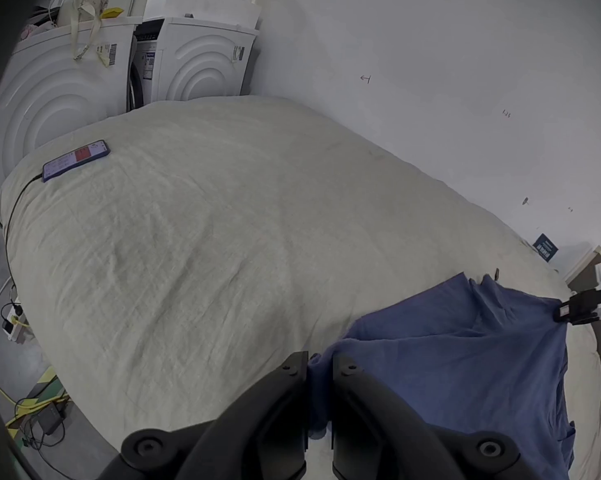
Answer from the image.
How much extra depth does the surface at (382, 154) have over the surface at (415, 234)? 403 millimetres
What is the depth value of the surface at (296, 336)? 239 millimetres
How far does the surface at (210, 174) lie from the point of view of this shot? 401 millimetres
